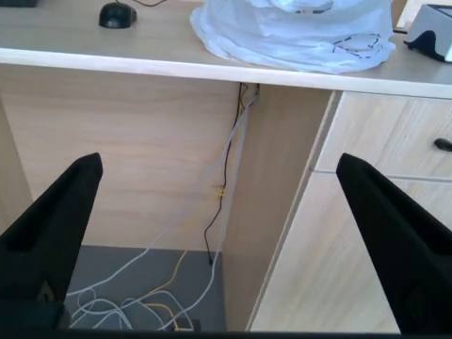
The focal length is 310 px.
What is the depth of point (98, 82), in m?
0.84
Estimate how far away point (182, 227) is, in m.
1.18
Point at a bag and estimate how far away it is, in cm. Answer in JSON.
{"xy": [322, 36], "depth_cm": 34.3}
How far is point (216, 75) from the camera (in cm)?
37.6
